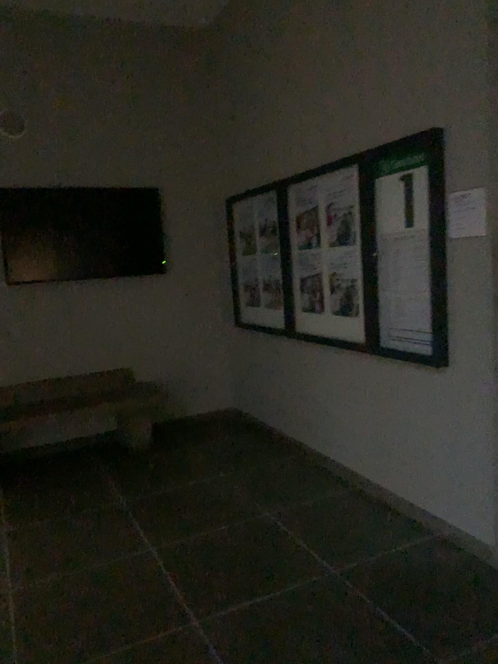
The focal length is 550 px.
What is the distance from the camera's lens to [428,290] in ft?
8.94

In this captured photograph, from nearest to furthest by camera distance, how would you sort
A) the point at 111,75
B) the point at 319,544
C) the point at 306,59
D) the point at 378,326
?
the point at 319,544
the point at 378,326
the point at 306,59
the point at 111,75

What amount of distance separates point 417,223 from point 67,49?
324 cm

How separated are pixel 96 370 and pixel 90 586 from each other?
233cm

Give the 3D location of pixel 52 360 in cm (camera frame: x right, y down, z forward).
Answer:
(-161, 29, 452)

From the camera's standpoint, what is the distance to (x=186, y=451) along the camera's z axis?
14.1 feet

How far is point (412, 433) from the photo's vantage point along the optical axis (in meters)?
2.97

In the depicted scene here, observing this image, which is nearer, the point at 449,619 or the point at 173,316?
the point at 449,619

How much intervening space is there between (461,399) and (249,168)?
2616mm

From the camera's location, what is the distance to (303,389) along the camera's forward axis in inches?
158

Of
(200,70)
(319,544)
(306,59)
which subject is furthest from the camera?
(200,70)

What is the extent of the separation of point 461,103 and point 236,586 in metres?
2.37

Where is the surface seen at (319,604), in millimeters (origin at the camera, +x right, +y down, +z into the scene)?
(301, 1181, 2328)

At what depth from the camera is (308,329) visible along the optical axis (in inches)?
152

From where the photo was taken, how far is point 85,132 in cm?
446

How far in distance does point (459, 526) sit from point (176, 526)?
1.49 meters

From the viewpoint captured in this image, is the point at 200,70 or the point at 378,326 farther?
the point at 200,70

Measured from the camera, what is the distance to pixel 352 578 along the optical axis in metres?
2.49

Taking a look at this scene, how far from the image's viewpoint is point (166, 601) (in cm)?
240

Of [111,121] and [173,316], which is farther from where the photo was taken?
[173,316]

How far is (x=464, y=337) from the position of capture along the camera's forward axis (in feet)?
8.41

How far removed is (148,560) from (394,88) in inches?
105

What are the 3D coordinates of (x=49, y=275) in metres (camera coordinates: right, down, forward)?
(-1.58, -0.40, 4.38)
